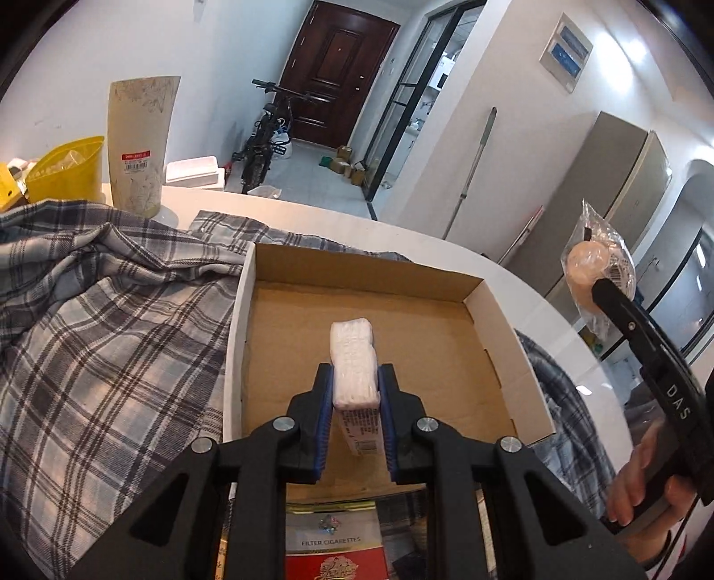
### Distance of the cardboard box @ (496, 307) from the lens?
~0.255 m

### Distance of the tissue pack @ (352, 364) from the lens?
~0.116 m

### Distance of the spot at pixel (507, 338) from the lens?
~0.237 m

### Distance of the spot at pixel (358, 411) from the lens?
~0.101 m

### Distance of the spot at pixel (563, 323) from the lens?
~0.477 m

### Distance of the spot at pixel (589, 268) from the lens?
~0.123 m

